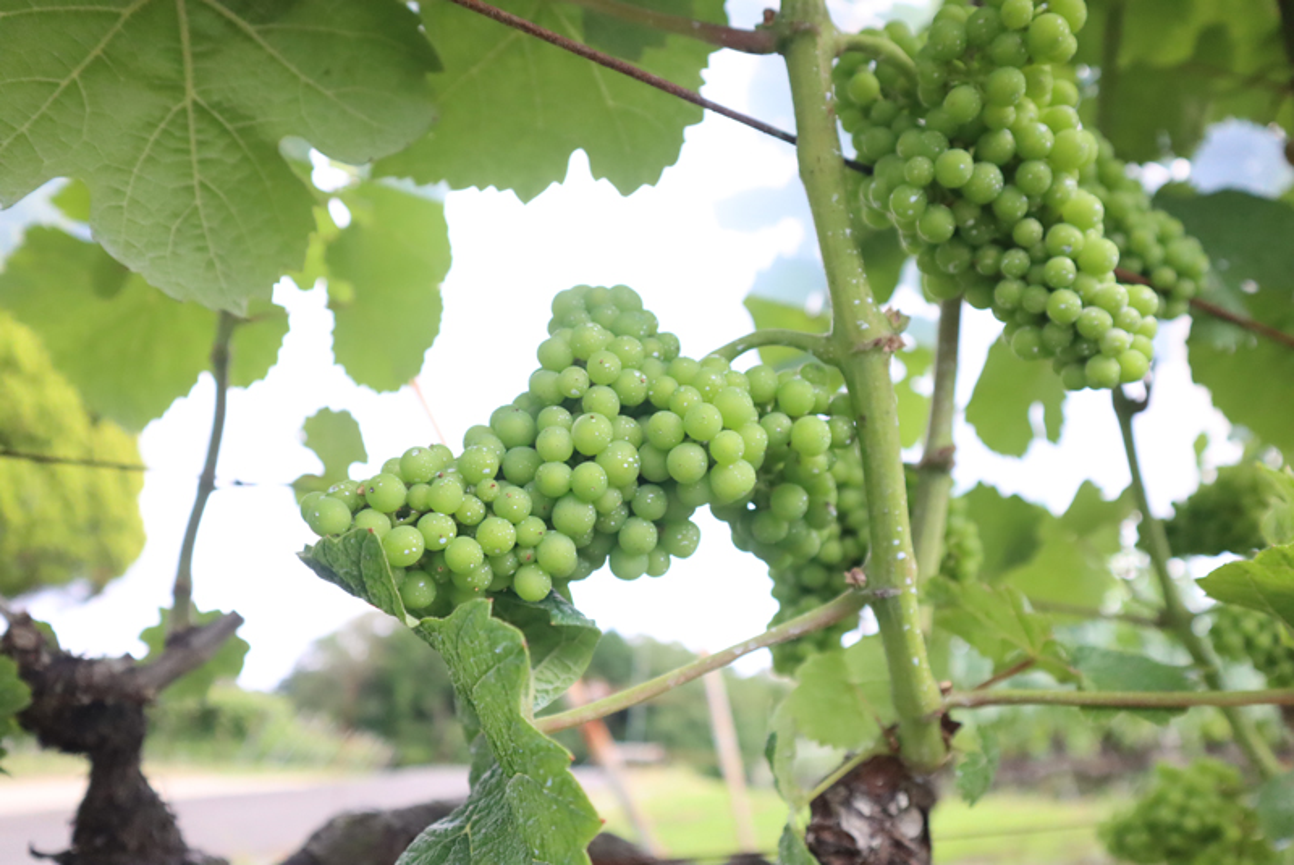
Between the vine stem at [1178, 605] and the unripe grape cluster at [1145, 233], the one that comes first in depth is the unripe grape cluster.
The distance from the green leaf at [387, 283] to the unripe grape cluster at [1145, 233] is 0.306 m.
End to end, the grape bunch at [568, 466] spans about 0.108 m.
